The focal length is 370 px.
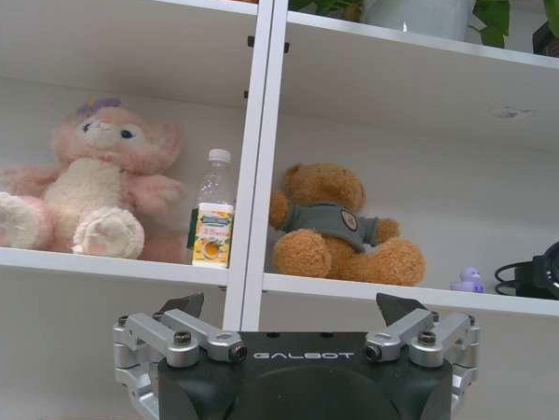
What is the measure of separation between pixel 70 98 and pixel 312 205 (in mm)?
487

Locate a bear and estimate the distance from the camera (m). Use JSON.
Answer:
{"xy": [338, 223], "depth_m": 0.544}

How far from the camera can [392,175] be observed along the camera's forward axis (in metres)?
0.715

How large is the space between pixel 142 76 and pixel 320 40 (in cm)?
31.1

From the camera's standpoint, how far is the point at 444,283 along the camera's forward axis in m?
0.678

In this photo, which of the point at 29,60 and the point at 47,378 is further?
the point at 29,60

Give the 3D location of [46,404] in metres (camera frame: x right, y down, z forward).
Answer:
(-0.358, 0.299, 0.544)

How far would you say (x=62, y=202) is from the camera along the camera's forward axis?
18.72 inches

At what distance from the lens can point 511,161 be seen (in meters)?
0.759

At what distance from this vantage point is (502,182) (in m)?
0.745

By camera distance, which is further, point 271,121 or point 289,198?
point 289,198

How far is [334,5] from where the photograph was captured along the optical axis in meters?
0.605

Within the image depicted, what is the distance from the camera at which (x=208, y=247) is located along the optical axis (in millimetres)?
430

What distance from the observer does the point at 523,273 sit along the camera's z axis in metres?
0.597

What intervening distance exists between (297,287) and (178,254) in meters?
0.233

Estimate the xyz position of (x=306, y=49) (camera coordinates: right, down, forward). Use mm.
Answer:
(38, -231, 528)

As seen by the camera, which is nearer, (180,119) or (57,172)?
(57,172)

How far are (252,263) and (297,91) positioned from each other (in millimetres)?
355
